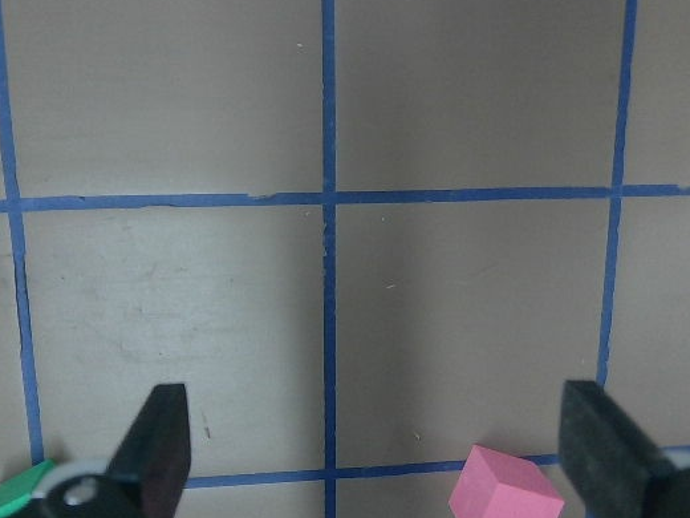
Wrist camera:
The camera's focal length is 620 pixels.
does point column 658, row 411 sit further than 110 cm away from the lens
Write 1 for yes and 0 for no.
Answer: 0
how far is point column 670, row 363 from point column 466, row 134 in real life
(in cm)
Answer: ~27 cm
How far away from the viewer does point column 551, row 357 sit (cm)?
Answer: ~53 cm
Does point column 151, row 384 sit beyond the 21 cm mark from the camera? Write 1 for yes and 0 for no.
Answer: 1
